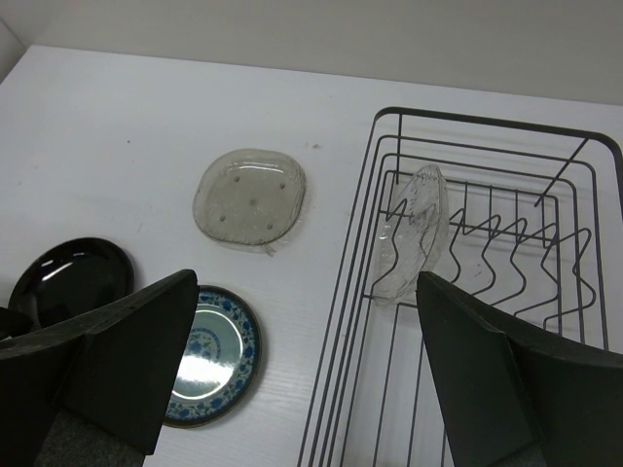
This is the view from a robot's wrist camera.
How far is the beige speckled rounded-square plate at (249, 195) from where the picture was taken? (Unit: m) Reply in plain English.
The beige speckled rounded-square plate at (249, 195) has a depth from the camera of 0.517 metres.
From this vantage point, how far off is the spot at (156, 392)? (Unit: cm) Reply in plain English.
Seen from the camera, the spot at (156, 392) lies at a depth of 11.3 centimetres.
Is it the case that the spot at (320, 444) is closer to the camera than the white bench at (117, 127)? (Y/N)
Y
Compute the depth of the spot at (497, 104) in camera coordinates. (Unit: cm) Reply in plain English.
In camera coordinates, the spot at (497, 104) has a depth of 55.5 centimetres.
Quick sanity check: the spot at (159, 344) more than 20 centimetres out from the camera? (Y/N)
N
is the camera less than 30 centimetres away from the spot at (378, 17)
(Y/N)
N
